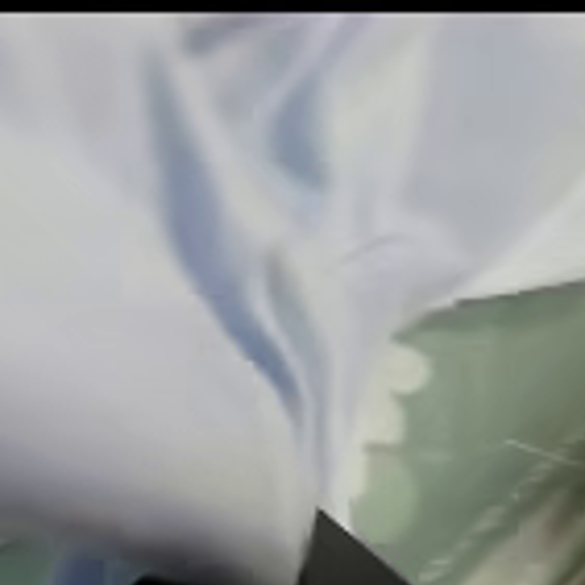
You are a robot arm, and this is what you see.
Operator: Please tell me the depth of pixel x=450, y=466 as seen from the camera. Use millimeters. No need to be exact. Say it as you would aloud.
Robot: three hundred thirty-one millimetres
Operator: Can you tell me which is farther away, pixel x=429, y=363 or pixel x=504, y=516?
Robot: pixel x=504, y=516
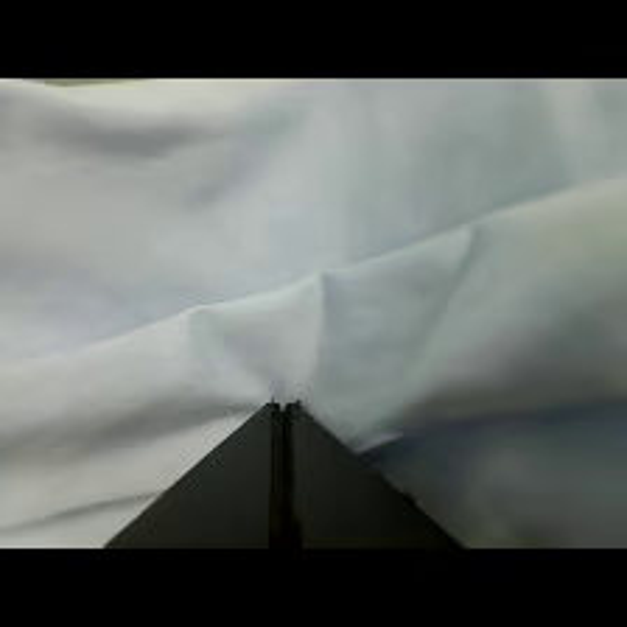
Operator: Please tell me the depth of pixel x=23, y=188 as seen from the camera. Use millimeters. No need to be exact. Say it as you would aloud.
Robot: one hundred fifty-three millimetres
